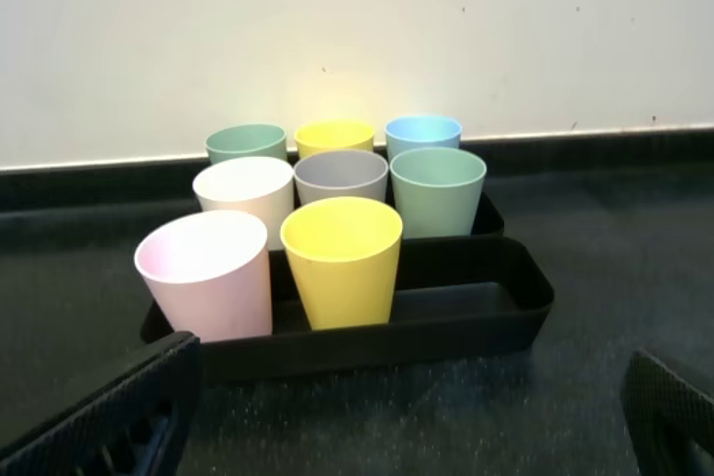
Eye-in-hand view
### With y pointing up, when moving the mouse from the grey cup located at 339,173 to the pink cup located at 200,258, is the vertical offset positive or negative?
Negative.

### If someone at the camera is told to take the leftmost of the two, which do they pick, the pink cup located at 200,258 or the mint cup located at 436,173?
The pink cup.

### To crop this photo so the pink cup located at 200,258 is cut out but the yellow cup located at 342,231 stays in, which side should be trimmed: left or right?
Left.

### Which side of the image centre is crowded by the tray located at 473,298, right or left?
Right.

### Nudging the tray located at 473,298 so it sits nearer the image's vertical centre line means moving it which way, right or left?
Left.

